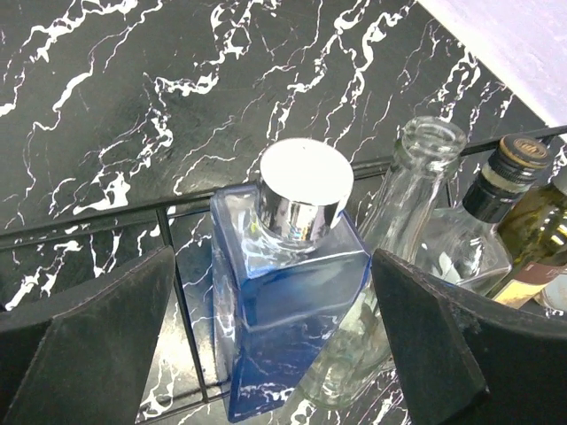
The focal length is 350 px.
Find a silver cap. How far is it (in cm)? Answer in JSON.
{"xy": [306, 181], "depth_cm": 11.9}
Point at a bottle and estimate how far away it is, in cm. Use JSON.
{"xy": [292, 258], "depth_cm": 13.6}
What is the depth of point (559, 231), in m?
0.266
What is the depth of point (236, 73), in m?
0.377
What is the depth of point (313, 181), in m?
0.119
